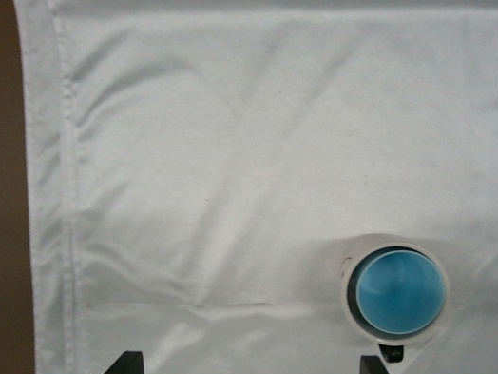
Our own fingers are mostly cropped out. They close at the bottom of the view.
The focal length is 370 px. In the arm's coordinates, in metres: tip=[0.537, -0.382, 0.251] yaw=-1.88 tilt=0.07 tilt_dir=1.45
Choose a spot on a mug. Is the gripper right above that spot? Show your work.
Mug: pixel (393, 246)
Where the gripper would land: (282, 265)
Offset right in the picture: about 0.102 m
Offset up in the picture: about 0.033 m
Picture right, in the arm's axes = (cos(yaw), sin(yaw)) = (cos(-1.88), sin(-1.88)) = (-0.304, -0.953)
Picture up, in the arm's axes = (-sin(yaw), cos(yaw)) = (0.953, -0.304)
Move = offset right * picture right + offset up * picture up = 0.102 * (-0.304, -0.953) + 0.033 * (0.953, -0.304) = (0.000, -0.107) m
New position = tip + move = (0.537, -0.382) + (0.000, -0.107) = (0.537, -0.489) m
Distance to move = sqrt(0.000^2 + (-0.107)^2) = 0.107 m
Lined up (within 0.02 m)? 0.107 >= 0.02, so no
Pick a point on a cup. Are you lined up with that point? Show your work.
Cup: pixel (401, 291)
Where the gripper would land: (282, 265)
Offset right in the picture: about 0.108 m
Offset up in the picture: about -0.007 m
Picture right, in the arm's axes = (cos(yaw), sin(yaw)) = (cos(-1.88), sin(-1.88)) = (-0.304, -0.953)
Picture up, in the arm's axes = (-sin(yaw), cos(yaw)) = (0.953, -0.304)
Move = offset right * picture right + offset up * picture up = 0.108 * (-0.304, -0.953) + (-0.007) * (0.953, -0.304) = (-0.040, -0.101) m
New position = tip + move = (0.537, -0.382) + (-0.040, -0.101) = (0.497, -0.483) m
Distance to move = sqrt((-0.040)^2 + (-0.101)^2) = 0.109 m
Lined up (within 0.02 m)? 0.109 >= 0.02, so no
